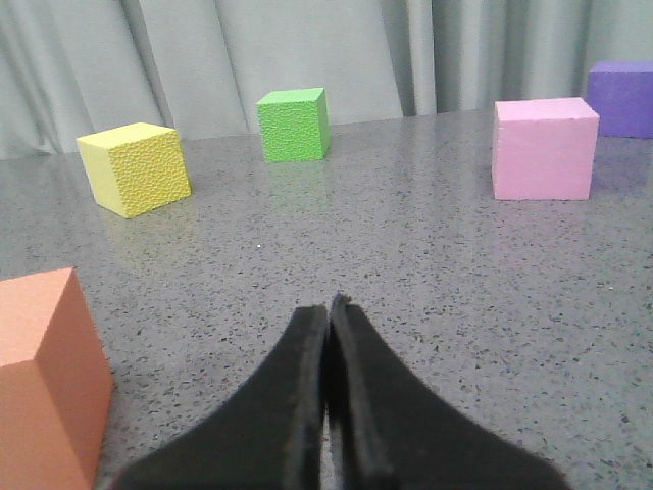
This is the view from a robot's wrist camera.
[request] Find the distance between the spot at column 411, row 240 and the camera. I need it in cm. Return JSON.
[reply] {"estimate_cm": 32.7}
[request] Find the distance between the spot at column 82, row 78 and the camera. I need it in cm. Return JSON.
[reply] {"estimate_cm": 58.2}
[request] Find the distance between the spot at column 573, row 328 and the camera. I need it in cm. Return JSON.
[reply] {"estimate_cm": 23.3}
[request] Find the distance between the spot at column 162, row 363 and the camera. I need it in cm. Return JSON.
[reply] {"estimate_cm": 23.9}
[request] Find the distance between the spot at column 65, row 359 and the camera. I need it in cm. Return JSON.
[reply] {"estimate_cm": 17.8}
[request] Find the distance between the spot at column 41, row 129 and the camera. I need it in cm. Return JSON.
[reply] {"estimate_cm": 63.3}
